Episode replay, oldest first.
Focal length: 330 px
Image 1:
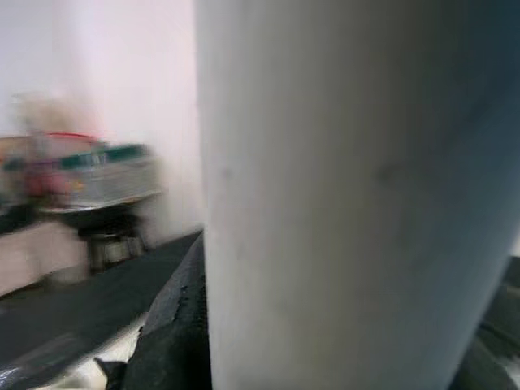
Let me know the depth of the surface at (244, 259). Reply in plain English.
The depth is 0.061 metres.
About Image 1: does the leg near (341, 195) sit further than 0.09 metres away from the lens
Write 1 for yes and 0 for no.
0
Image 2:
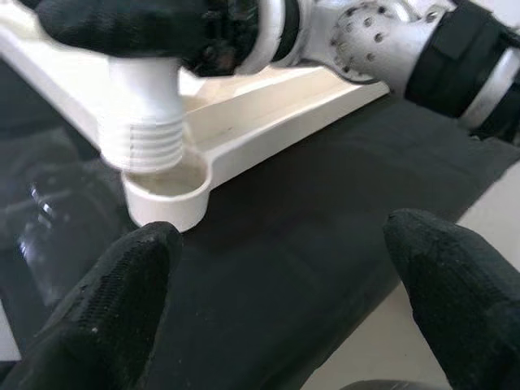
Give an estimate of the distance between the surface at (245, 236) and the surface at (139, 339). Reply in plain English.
Approximately 0.214 metres.
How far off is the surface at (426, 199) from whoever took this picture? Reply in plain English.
Depth: 0.360 metres.
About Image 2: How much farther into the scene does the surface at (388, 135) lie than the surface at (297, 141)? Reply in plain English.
Estimated 0.065 metres.
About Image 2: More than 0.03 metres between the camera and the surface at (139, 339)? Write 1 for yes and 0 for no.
1
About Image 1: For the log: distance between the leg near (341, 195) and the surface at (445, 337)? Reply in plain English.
About 0.037 metres, straight-line.
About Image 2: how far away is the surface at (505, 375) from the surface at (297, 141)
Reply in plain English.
About 0.318 metres, straight-line.
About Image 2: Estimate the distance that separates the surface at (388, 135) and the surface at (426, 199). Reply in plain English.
That's roughly 0.108 metres.
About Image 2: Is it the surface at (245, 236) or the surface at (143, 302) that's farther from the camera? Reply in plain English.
The surface at (245, 236) is the farther one.
